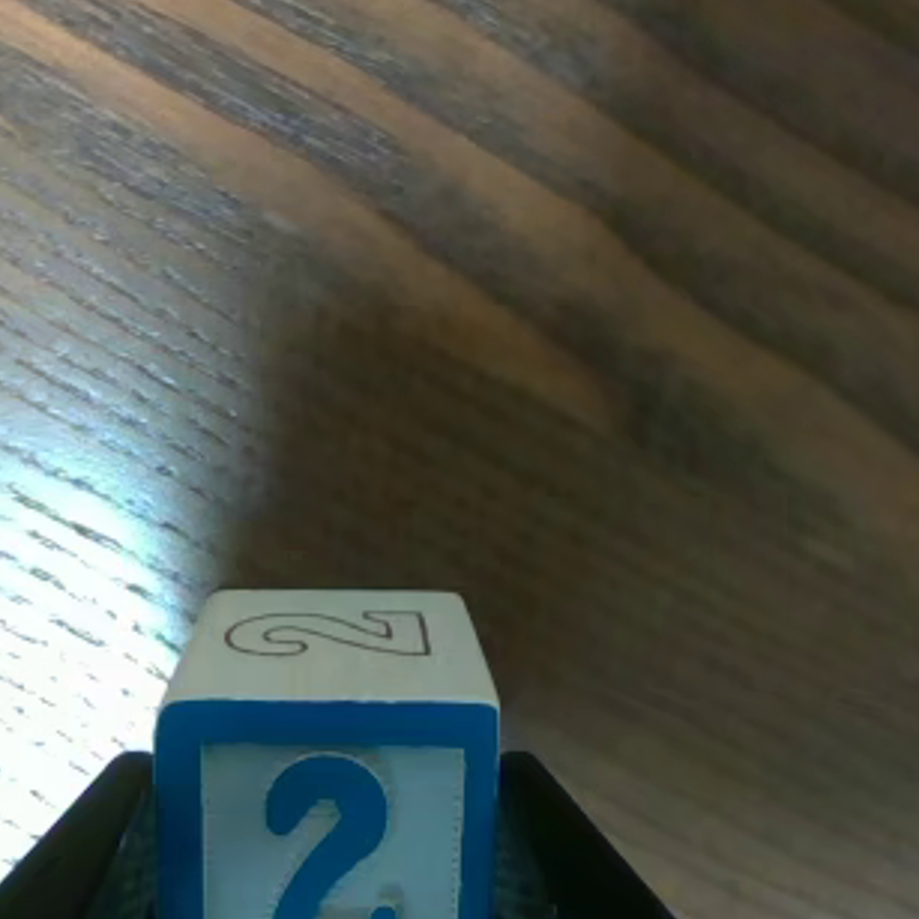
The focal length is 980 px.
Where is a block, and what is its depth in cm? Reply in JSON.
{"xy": [330, 713], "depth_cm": 8.2}
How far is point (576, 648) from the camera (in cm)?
11.1
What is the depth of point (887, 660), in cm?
11.0
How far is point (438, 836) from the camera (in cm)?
8.2
